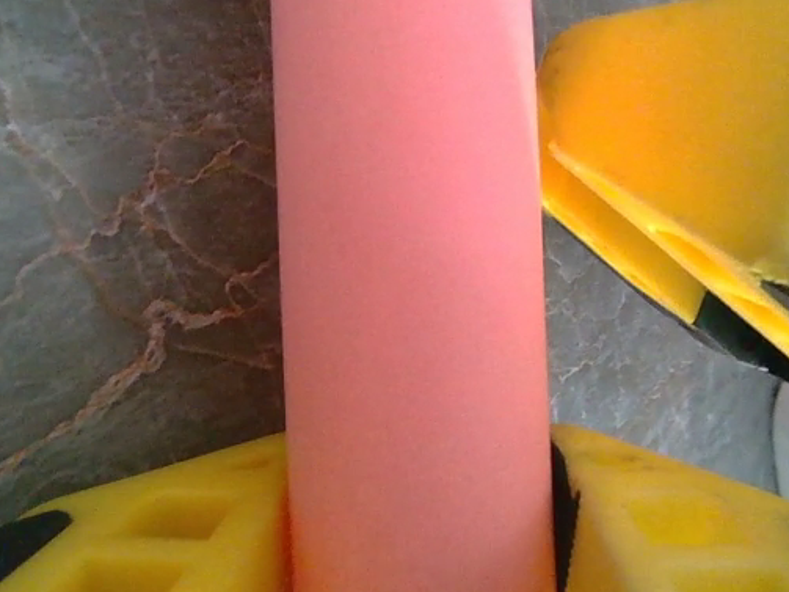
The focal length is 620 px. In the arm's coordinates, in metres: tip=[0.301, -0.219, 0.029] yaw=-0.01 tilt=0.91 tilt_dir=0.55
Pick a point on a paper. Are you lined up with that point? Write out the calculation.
Paper: pixel (410, 247)
Where the gripper would land if lowered straight down: (338, 431)
Offset right in the image ≈ -0.018 m (measured parallel to the ground, though from here the point appears right of the landing spot)
Offset up in the image ≈ 0.034 m
Image right, in the arm's axes = (cos(yaw), sin(yaw)) = (cos(-0.01), sin(-0.01)) = (1.000, -0.010)
Image up, in the arm's axes = (-sin(yaw), cos(yaw)) = (0.010, 1.000)
Move = offset right × image right + offset up × image up = -0.018 × (1.000, -0.010) + 0.034 × (0.010, 1.000) = (-0.018, 0.034) m
New position = tip + move = (0.301, -0.219) + (-0.018, 0.034) = (0.283, -0.185) m
Distance to move = √((-0.018)² + 0.034²) = 0.038 m
Lined up (within 0.02 m)? 0.038 ≥ 0.02, so no
